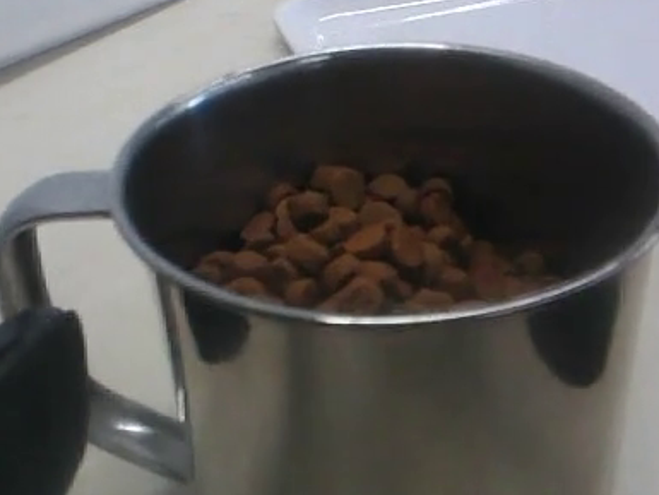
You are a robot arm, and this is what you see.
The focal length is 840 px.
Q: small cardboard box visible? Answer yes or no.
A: No.
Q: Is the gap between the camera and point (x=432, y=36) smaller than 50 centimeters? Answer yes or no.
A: Yes.
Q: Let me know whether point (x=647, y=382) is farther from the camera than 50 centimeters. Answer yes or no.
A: No.
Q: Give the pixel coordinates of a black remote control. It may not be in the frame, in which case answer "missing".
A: missing
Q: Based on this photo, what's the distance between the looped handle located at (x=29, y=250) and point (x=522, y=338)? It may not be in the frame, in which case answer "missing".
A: Approximately 8.6 centimeters.
